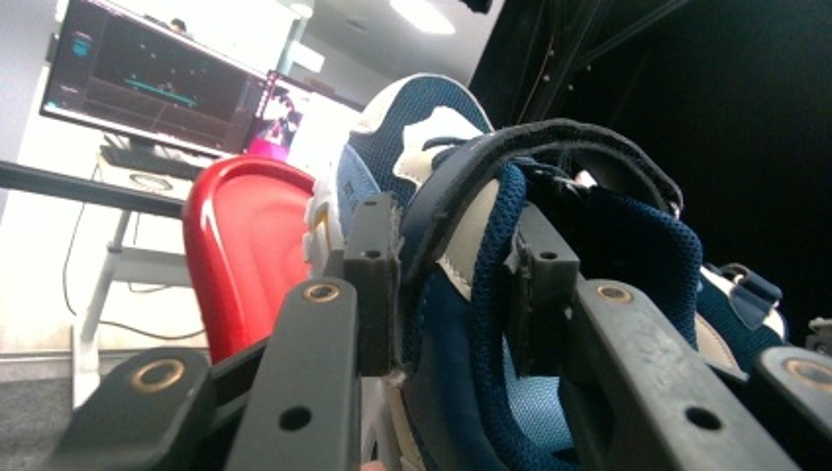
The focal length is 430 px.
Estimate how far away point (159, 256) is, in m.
1.586
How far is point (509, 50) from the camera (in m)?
1.546
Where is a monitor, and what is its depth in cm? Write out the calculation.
Position in the image: (140, 83)
Opposite edges: (140, 141), (172, 32)
Size in pixels = √((172 - 140)² + (141 - 32)²) = 114 px
Actual size ≈ 36.2 cm
Distance from the camera = focal length · actual size / size in pixels = 430 · 36.2 / 114 = 136.5 cm
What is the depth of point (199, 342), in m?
1.828
